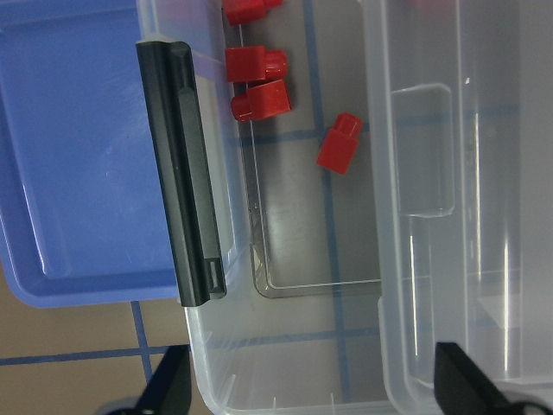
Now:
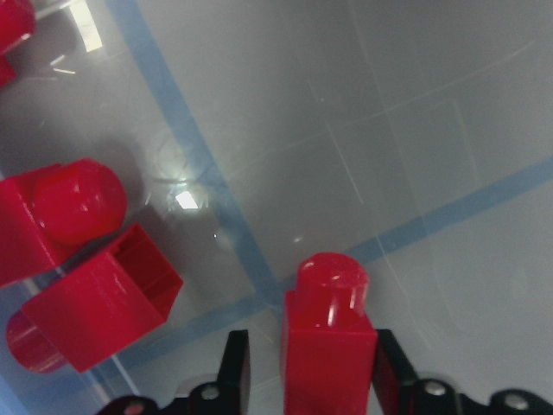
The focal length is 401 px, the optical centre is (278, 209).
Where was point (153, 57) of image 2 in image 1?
[312, 25]
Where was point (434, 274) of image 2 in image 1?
[388, 146]
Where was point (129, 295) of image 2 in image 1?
[283, 96]
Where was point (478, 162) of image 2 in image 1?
[419, 104]
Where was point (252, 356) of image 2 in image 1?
[304, 156]
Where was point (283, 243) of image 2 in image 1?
[333, 111]
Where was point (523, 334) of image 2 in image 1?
[418, 188]
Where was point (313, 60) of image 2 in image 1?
[368, 44]
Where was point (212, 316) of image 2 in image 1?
[295, 133]
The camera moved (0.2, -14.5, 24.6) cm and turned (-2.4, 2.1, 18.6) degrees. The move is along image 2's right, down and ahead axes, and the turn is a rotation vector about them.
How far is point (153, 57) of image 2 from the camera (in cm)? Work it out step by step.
Match in image 1: (312, 25)
Lens distortion: small
With the camera's turn undone = (312, 25) rotated by (2.4, -2.1, -18.6) degrees = (234, 6)
Shift in x = 234 - 153 = 81 px
Pixels from centre = 234 - 278 = -44 px
Depth = (focal length * move right - pixels from centre * move ahead) / shift = (401 * 0.2 - (-44) * 24.6) / 81 = (80.2 - (-1082.4)) / 81 = 1162.6 / 81 = 14.4 cm
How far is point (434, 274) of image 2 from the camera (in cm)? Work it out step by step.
Match in image 1: (388, 146)
Lens distortion: small
With the camera's turn undone = (388, 146) rotated by (2.4, -2.1, -18.6) degrees = (345, 100)
Shift in y = 100 - 274 = -174 px
Pixels from centre = 100 - 209 = -109 px
Depth = (focal length * move down - pixels from centre * move ahead) / shift = (401 * (-14.5) - (-109) * 24.6) / (-174) = (-5814.5 - (-2681.4)) / (-174) = -3133.1 / (-174) = 18.0 cm
